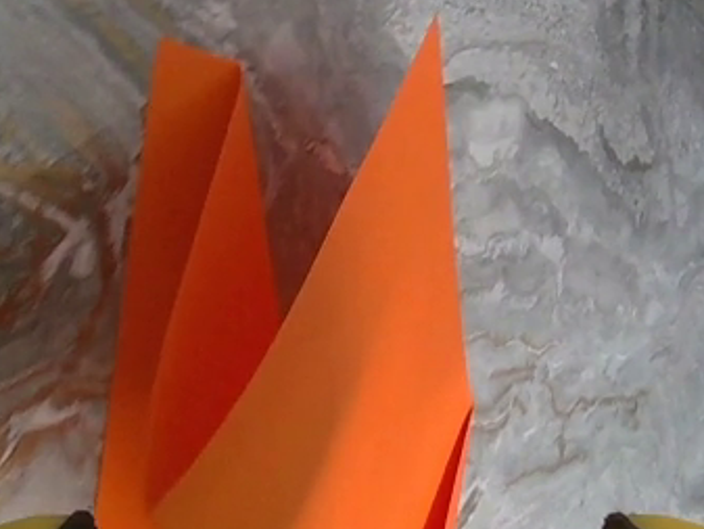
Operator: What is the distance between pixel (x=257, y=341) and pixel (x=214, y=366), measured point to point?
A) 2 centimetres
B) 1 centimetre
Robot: B
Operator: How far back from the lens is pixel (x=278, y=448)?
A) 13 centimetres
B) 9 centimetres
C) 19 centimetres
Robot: A
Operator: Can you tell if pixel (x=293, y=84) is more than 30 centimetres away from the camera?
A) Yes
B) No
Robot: B
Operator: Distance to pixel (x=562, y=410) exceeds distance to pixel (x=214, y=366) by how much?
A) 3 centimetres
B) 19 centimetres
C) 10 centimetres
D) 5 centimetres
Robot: C
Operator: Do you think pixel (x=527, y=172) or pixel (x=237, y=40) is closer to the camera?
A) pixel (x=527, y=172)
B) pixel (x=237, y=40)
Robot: B
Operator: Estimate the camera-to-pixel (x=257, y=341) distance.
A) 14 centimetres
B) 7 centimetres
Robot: A
